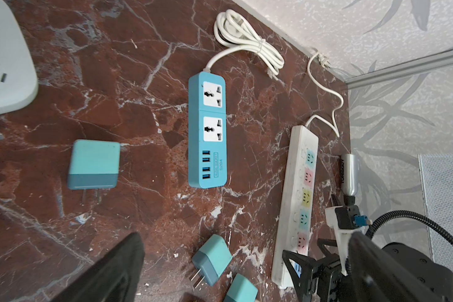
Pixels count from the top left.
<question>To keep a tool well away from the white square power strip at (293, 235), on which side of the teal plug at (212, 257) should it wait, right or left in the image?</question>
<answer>left</answer>
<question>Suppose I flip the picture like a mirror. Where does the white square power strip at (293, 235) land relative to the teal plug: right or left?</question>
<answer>left</answer>
